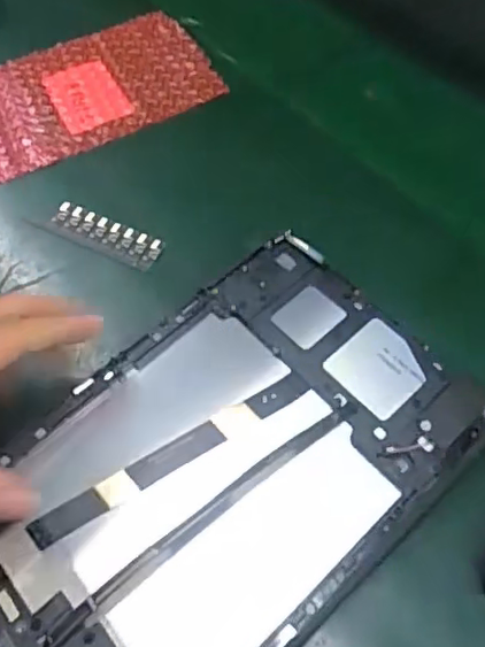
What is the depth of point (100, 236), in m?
0.430
